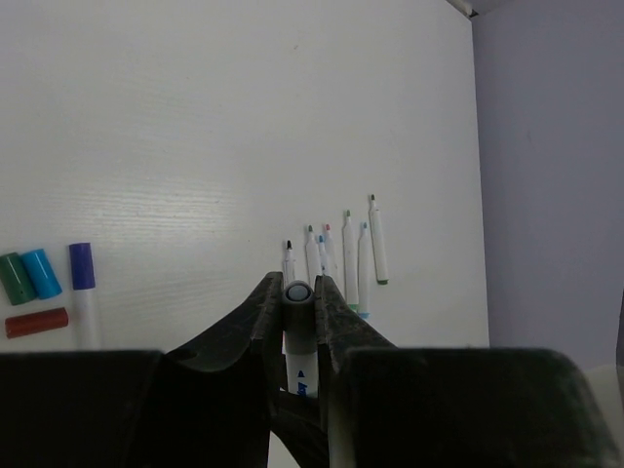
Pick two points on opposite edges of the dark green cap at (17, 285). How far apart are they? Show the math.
Physical size ≈ 2.9 cm
Endpoints: (4, 256), (25, 303)
Size in pixels = √((25 − 4)² + (303 − 256)²) = 51 px
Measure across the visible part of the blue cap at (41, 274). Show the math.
Physical size ≈ 2.9 cm
Endpoints: (31, 251), (52, 296)
Size in pixels = √((52 − 31)² + (296 − 251)²) = 50 px
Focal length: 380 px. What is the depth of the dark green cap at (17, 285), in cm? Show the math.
Depth = focal length × physical size ÷ size in pixels = 380 × 2.9 ÷ 51 = 21.6 cm
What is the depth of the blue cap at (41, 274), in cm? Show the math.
Depth = focal length × physical size ÷ size in pixels = 380 × 2.9 ÷ 50 = 22.0 cm
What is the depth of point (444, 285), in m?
0.59
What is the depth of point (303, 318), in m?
0.13
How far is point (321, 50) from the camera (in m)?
0.42
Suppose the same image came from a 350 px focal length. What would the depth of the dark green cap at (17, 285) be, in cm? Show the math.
Depth = focal length × physical size ÷ size in pixels = 350 × 2.9 ÷ 51 = 19.9 cm
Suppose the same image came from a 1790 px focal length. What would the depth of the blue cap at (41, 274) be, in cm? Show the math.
Depth = focal length × physical size ÷ size in pixels = 1790 × 2.9 ÷ 50 = 103.8 cm
